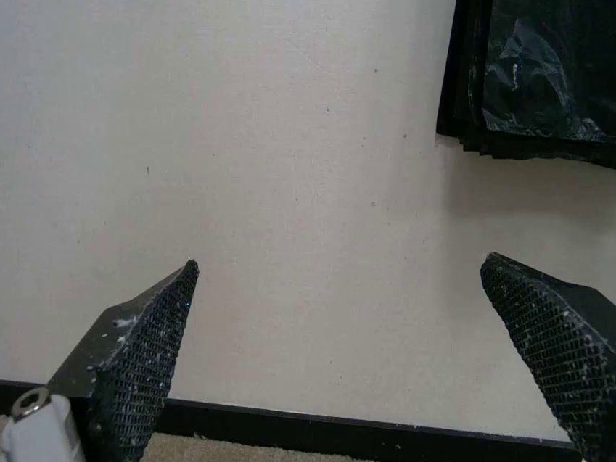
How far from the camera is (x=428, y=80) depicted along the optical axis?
0.466m

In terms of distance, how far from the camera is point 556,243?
49.9cm

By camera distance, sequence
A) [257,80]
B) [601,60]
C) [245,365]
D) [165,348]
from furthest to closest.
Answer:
1. [245,365]
2. [257,80]
3. [601,60]
4. [165,348]

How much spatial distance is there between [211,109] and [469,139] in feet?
1.154

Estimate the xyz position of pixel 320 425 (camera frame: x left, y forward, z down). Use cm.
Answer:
(-2.4, 68.2, 28.4)

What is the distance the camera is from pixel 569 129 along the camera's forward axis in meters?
0.380

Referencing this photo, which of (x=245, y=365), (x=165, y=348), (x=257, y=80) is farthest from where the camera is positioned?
(x=245, y=365)

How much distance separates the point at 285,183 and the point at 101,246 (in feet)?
1.114

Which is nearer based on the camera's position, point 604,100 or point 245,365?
point 604,100

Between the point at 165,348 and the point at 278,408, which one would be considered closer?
the point at 165,348

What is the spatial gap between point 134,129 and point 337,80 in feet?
1.024

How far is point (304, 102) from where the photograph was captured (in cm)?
49.6

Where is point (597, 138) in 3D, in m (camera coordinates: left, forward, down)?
(-0.315, 0.380, -0.076)

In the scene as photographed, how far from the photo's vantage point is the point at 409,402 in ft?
2.051

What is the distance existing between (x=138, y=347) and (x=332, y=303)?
1.656 feet

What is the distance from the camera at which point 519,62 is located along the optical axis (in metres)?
0.376

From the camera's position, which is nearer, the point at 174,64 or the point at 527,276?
the point at 527,276

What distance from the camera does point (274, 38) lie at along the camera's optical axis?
0.480 m

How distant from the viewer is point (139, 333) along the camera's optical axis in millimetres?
89

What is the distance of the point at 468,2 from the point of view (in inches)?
16.50

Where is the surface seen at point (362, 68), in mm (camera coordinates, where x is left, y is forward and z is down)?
(-72, 474, -162)

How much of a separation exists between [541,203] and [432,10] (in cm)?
25.0

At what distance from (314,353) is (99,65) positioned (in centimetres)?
47.8
